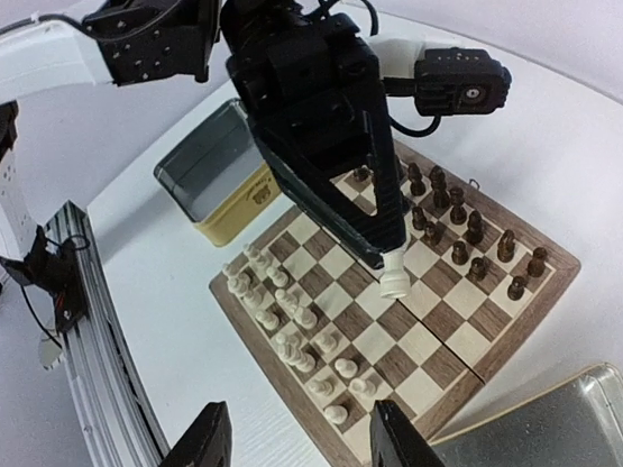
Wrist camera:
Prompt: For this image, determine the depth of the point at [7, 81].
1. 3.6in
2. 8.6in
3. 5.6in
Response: 2.

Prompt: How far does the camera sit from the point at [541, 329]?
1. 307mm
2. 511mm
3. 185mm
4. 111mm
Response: 1.

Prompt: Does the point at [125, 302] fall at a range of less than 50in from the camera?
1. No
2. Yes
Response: 2.

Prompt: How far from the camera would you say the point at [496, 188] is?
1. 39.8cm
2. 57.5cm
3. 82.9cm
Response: 1.

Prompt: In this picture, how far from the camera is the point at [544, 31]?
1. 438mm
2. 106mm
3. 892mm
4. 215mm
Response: 1.

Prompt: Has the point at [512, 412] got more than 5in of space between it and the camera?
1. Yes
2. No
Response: 1.

